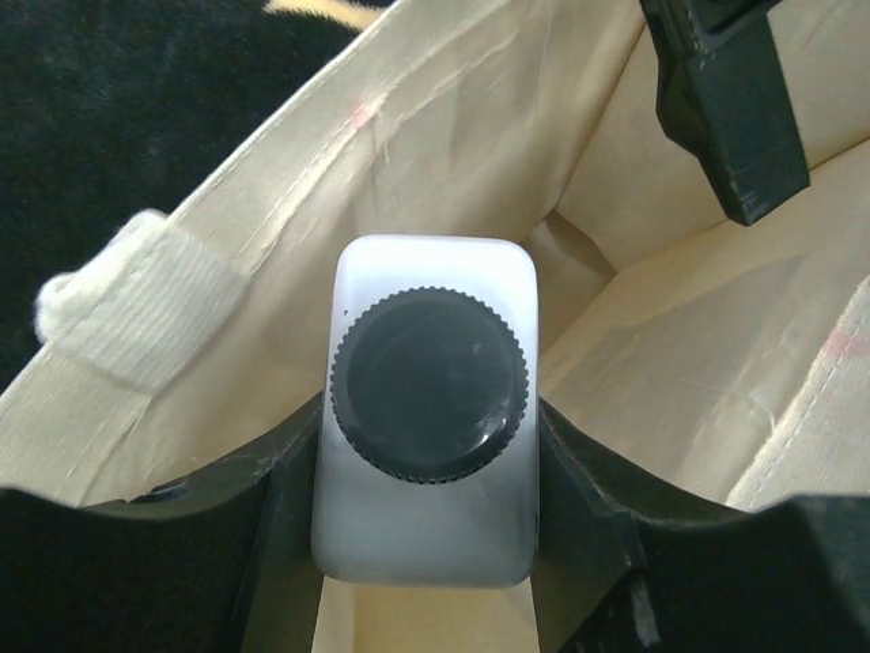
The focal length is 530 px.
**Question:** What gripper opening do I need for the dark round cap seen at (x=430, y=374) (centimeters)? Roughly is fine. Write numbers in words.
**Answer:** Three centimetres

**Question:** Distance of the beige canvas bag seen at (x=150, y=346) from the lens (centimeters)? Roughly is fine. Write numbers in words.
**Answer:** Twelve centimetres

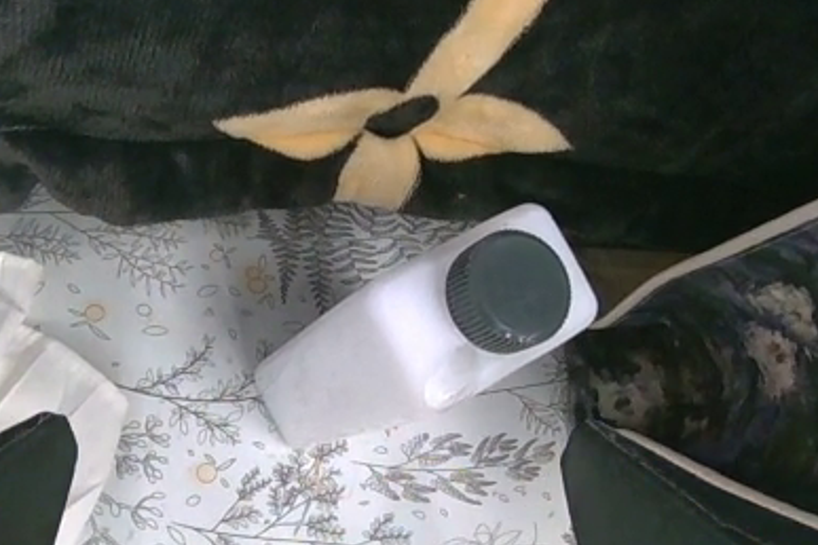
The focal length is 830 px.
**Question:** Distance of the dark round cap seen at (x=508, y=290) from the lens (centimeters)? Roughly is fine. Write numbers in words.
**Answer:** Twenty-four centimetres

